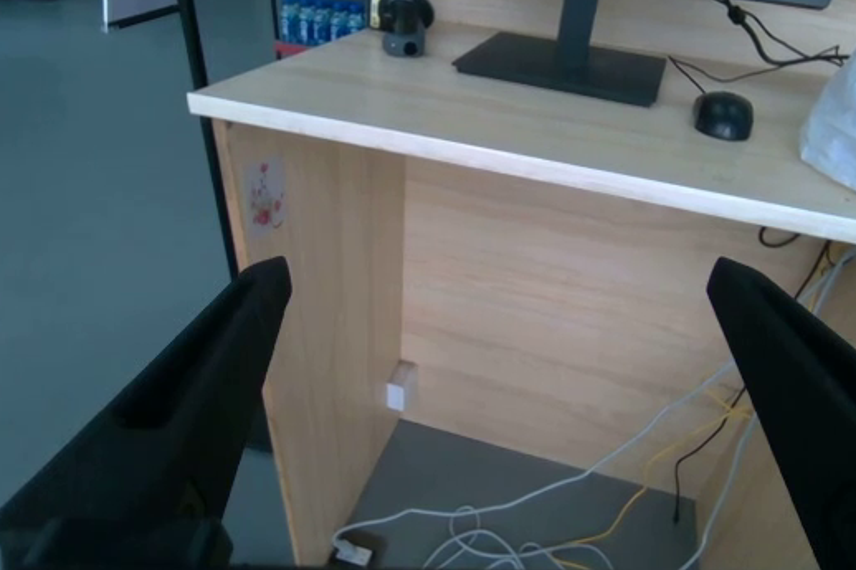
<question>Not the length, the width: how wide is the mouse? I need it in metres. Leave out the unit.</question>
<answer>0.053</answer>
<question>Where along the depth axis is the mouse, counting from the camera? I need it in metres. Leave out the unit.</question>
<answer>0.512</answer>
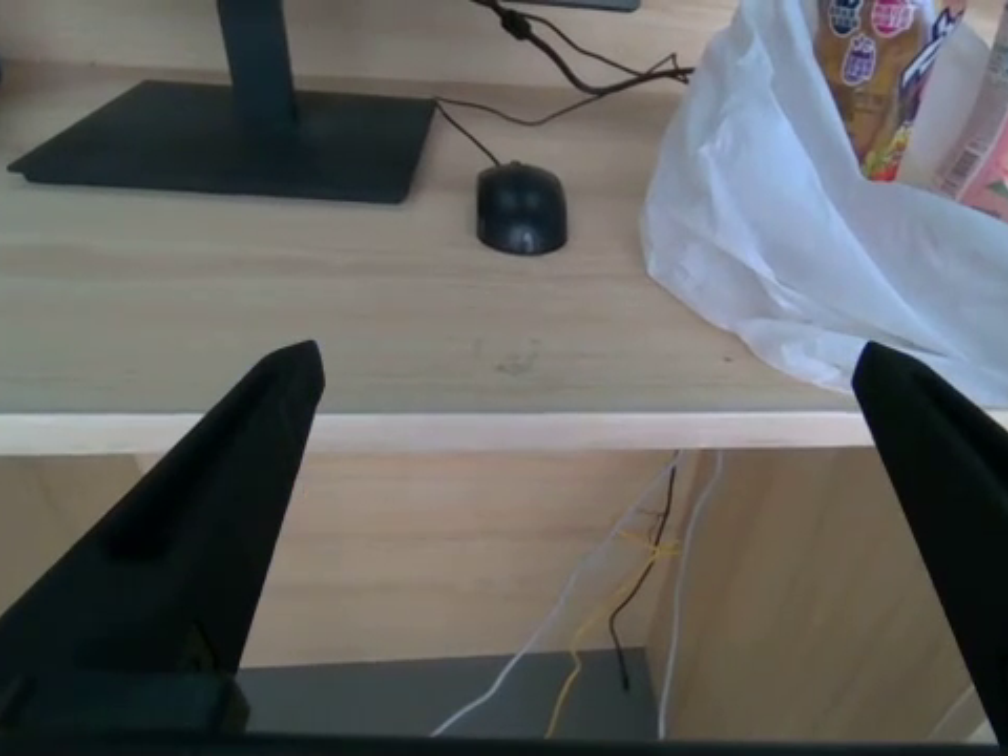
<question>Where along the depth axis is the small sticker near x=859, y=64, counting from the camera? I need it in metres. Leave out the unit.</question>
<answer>0.332</answer>
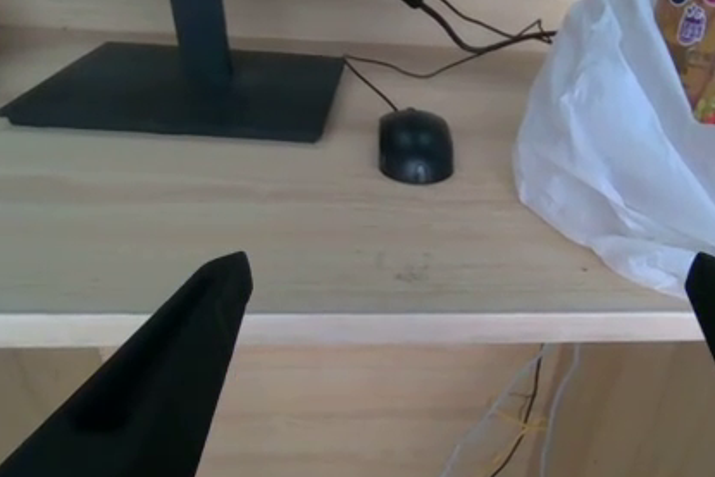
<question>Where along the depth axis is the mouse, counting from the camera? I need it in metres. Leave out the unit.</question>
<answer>0.379</answer>
